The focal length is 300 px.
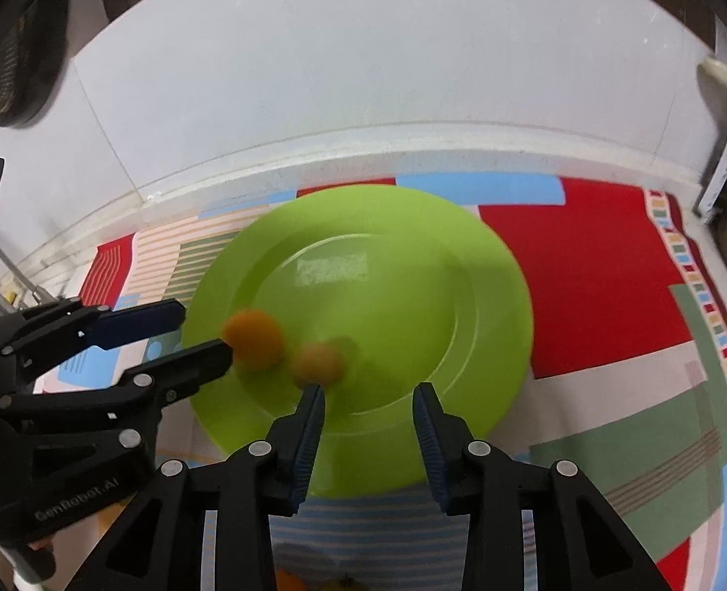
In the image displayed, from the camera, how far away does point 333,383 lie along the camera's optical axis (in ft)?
0.507

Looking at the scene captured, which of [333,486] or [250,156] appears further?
[250,156]

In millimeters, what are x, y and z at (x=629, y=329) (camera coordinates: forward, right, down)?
(150, 186, 21)

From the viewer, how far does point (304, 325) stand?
18.3cm

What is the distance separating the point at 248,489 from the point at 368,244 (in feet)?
0.585

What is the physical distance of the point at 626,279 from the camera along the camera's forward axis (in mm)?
172

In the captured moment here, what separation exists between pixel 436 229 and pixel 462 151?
0.273 feet

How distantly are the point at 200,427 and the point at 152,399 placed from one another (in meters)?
0.090

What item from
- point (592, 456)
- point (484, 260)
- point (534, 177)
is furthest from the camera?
point (534, 177)

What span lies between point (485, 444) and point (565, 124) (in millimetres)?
280

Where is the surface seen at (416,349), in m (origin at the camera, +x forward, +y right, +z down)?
(0.163, 0.029, 0.030)

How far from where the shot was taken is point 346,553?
0.107 meters

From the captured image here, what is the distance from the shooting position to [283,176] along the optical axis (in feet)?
0.795

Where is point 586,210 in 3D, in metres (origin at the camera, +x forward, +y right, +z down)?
(0.211, 0.200, -0.080)

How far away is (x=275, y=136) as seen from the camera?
0.227 meters

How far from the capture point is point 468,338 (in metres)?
0.157

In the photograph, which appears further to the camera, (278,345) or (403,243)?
(403,243)

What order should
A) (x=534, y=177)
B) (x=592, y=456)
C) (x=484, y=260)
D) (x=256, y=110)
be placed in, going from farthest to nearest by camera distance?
(x=534, y=177) > (x=256, y=110) > (x=484, y=260) > (x=592, y=456)

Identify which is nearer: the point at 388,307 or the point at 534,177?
the point at 388,307

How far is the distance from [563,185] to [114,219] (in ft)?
1.562

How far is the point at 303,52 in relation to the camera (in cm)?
16.7

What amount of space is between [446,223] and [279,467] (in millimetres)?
183

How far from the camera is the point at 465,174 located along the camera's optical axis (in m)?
0.236
